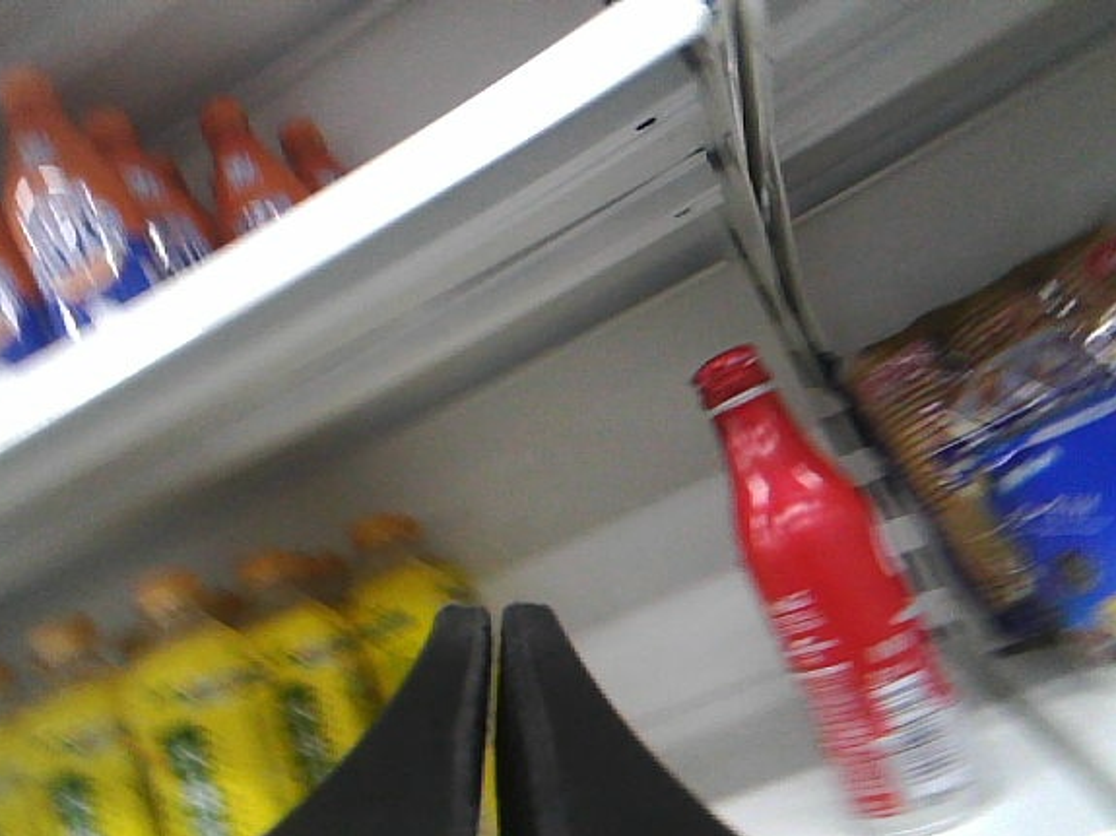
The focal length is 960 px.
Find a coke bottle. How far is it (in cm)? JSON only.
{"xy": [825, 580], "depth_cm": 36.1}
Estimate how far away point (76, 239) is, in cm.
44.1
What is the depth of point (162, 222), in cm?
47.3
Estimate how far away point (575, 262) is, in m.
0.546
